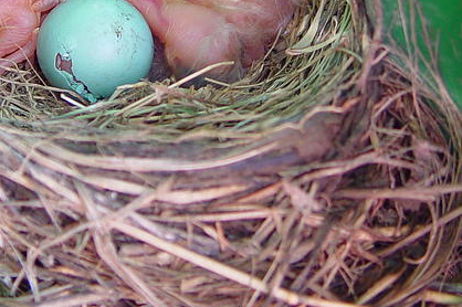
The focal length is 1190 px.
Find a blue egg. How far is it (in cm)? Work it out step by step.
Position in the image: (94, 45)
Opposite edges: (38, 50), (150, 40)
Span in pixels = sqrt((150 - 38)^2 + (50 - 40)^2) = 112 px
Physical span: about 2.2 cm
Distance = focal length * physical span / span in pixels = 1190 * 2.2 / 112 = 23.4 cm
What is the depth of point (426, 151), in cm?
17.6
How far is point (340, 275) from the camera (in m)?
0.178
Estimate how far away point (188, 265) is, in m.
0.177
